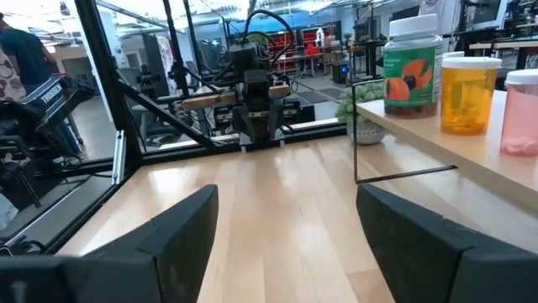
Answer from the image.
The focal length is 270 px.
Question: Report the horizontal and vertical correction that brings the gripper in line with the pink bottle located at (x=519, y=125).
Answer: 0.177 meters right, 0.004 meters up

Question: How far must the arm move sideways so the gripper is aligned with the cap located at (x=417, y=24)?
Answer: 0.155 meters right

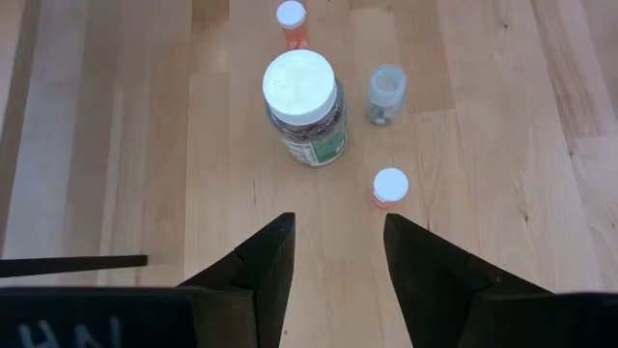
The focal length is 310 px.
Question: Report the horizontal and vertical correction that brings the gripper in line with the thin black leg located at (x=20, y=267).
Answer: 0.190 meters left, 0.062 meters down

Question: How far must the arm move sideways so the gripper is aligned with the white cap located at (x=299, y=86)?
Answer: 0.019 meters left

